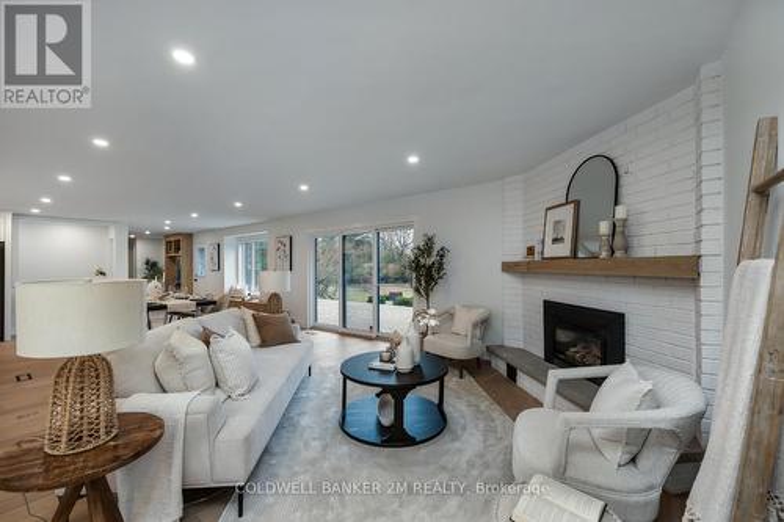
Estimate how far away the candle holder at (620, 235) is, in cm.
246.5
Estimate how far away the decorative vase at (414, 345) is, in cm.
275.4
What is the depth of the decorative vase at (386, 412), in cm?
254.7
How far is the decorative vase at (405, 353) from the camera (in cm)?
262.5
